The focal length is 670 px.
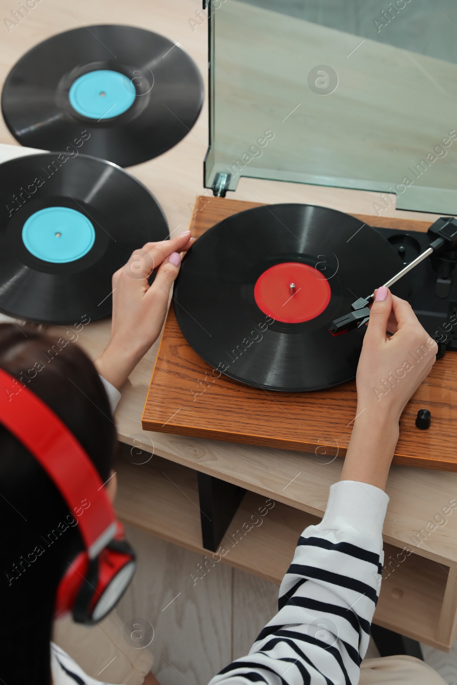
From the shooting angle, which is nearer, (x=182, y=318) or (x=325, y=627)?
(x=325, y=627)

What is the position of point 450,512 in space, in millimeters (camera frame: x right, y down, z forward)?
(289, 222, 864)

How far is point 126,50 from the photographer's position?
1453 mm

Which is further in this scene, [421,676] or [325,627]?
[421,676]

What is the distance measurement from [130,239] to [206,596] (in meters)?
0.79

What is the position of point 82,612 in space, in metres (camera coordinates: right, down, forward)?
(-0.09, 0.16, 0.40)

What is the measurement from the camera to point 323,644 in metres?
0.74

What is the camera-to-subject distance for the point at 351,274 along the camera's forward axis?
96cm

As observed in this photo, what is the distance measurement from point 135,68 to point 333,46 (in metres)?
0.48

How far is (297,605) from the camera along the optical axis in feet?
2.51

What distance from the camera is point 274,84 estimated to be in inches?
46.9

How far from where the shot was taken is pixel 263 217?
1030mm

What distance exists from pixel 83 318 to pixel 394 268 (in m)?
0.48

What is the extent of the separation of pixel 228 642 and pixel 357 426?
748 millimetres

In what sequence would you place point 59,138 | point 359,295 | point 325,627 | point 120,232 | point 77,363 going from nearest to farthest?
point 77,363 → point 325,627 → point 359,295 → point 120,232 → point 59,138

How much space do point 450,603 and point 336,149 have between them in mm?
782

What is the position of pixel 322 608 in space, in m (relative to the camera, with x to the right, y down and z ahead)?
(0.11, 0.30, 0.75)

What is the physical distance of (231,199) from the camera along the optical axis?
115 cm

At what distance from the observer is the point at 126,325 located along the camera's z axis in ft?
3.20

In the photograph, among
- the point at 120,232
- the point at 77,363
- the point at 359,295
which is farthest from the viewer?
the point at 120,232

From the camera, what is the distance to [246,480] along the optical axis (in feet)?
2.98

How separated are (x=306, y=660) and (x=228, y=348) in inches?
15.7

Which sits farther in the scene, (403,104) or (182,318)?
(403,104)
